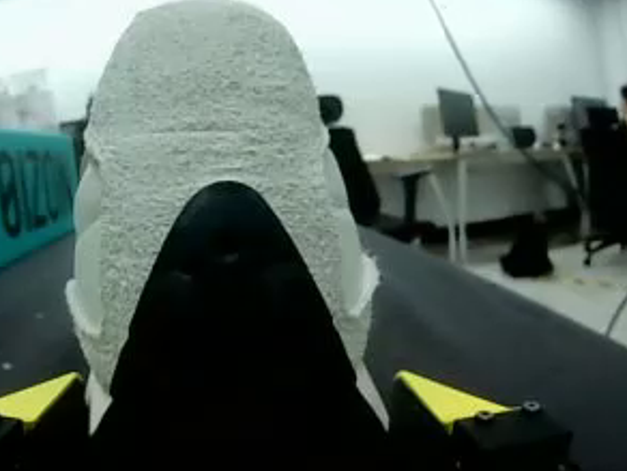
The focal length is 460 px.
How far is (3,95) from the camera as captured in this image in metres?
2.700

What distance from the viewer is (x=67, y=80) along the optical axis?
2.848m

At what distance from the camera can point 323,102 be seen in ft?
6.916

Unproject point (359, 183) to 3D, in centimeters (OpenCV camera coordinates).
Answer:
(23.1, -25.2, 222.7)

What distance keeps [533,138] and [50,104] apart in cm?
373.9

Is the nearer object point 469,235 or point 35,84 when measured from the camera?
point 35,84

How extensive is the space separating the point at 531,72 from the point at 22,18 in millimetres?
4429

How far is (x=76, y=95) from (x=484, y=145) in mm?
3106

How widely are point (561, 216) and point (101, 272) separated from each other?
4.614m

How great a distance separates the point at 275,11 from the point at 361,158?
5.615 ft

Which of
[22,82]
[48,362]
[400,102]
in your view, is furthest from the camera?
[400,102]

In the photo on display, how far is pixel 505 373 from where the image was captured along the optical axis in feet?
0.525

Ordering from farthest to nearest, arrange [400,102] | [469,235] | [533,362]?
1. [469,235]
2. [400,102]
3. [533,362]

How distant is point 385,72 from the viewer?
3407 mm

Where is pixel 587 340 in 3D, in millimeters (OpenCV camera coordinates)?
(125, 46, 173)

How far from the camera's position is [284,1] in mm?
3166

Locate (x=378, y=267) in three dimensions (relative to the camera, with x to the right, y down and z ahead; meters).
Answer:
(0.048, 0.023, 0.328)

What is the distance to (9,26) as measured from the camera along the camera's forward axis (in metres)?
2.679

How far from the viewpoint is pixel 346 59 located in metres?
3.324

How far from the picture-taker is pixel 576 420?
0.120 meters

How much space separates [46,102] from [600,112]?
4.019 m

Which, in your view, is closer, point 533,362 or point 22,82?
point 533,362
